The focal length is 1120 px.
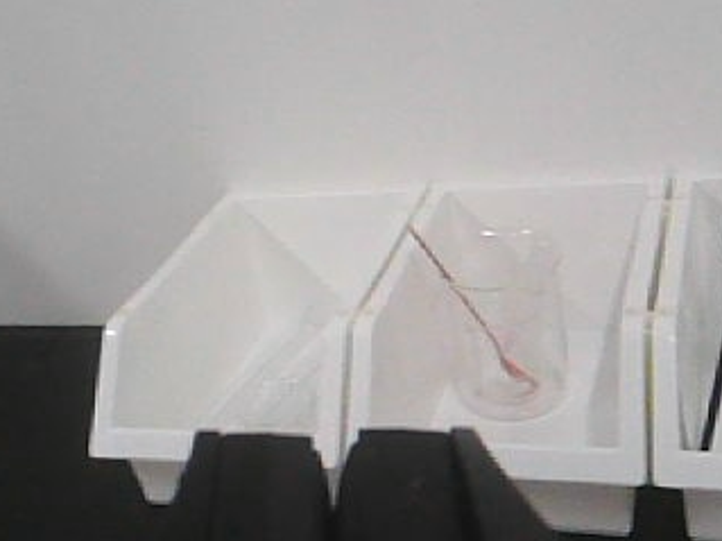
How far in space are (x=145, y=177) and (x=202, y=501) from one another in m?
0.75

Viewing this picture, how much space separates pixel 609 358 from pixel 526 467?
17.6 cm

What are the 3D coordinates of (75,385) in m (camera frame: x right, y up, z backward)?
(-0.212, -0.086, -0.834)

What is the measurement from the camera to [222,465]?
0.11 m

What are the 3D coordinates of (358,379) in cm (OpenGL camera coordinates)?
(-0.1, -5.9, -61.2)

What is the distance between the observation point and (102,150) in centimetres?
83.3

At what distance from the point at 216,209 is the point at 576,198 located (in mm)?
252

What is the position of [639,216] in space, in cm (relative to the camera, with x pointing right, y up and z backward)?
(18.0, 3.5, -72.5)

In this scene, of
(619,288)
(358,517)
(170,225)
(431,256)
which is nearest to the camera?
(358,517)

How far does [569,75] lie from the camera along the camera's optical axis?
704mm

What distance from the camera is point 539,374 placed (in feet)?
2.31

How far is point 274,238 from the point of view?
0.81 metres

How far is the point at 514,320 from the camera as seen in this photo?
694 millimetres

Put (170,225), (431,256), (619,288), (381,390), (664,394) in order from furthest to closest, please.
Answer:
(170,225) > (619,288) > (431,256) > (381,390) > (664,394)

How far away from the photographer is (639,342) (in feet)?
1.87

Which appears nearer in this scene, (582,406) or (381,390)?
(381,390)

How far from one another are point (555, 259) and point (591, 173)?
0.06m

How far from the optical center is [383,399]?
2.051 ft

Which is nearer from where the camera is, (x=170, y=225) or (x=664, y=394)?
(x=664, y=394)

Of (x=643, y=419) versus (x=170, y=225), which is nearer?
(x=643, y=419)

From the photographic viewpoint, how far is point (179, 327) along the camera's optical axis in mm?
720

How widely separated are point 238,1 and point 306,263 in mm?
195

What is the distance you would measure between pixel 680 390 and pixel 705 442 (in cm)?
6.8
